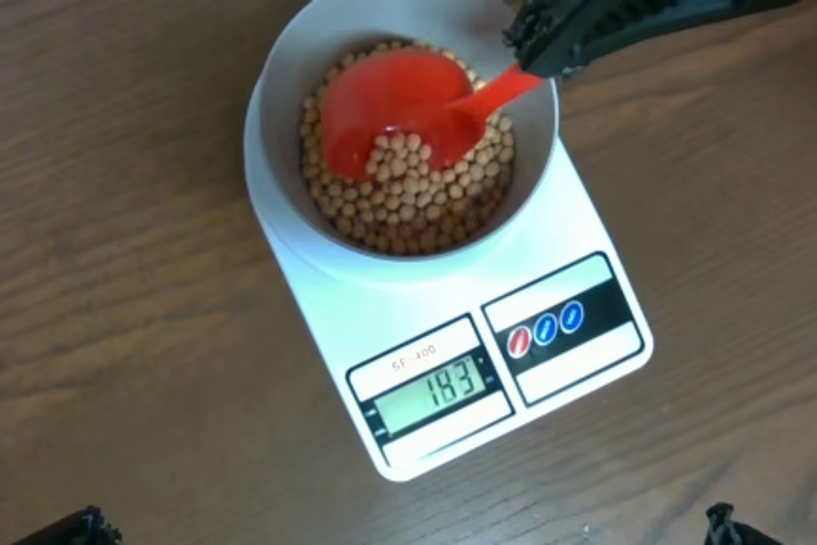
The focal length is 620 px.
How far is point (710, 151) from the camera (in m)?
0.327
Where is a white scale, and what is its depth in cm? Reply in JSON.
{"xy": [472, 336], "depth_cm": 29.8}
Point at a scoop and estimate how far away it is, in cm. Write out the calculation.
Position in the image: (404, 93)
Edge pixels: (324, 123), (520, 95)
Apparent size = √((520 - 324)² + (123 - 95)²) = 198 px
Physical size ≈ 7.5 cm
Distance from the camera = focal length × physical size / apparent size = 620 × 7.5 / 198 = 23.5 cm
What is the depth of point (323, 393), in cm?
31.5
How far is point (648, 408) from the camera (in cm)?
31.7
